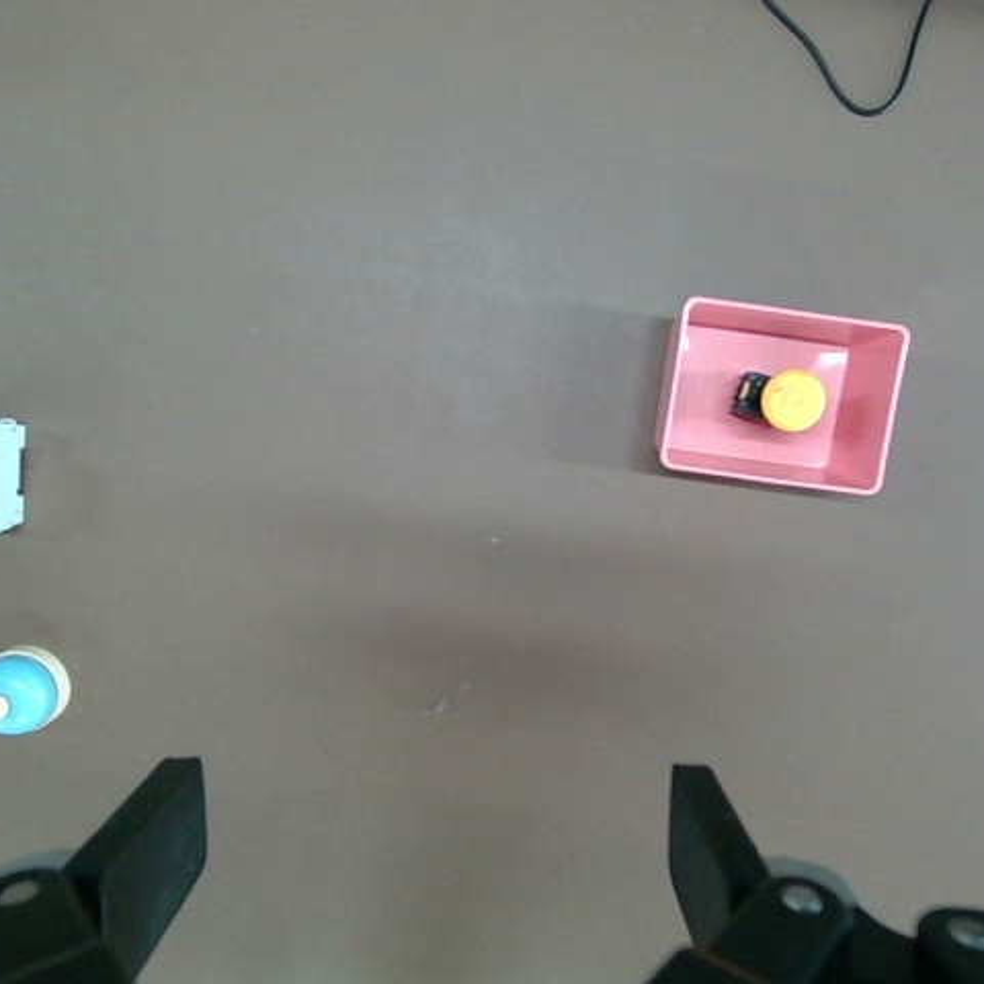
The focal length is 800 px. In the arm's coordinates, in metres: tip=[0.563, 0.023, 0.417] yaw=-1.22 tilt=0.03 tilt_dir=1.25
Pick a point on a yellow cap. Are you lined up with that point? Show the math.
Yellow cap: pixel (794, 394)
Going straight down, the gripper lands at: (489, 519)
Error right in the image ≈ 0.192 m
Error up in the image ≈ 0.087 m
Image right, in the arm's axes = (cos(yaw), sin(yaw)) = (cos(-1.22), sin(-1.22)) = (0.344, -0.939)
Image up, in the arm's axes = (-sin(yaw), cos(yaw)) = (0.939, 0.344)
Move = error right * image right + error up * image up = 0.192 * (0.344, -0.939) + 0.087 * (0.939, 0.344) = (0.148, -0.150) m
Target = tip + move = (0.563, 0.023) + (0.148, -0.150) = (0.711, -0.127) m
Distance to move = sqrt(0.148^2 + (-0.150)^2) = 0.211 m
Lined up (within 0.02 m)? 0.211 >= 0.02, so no
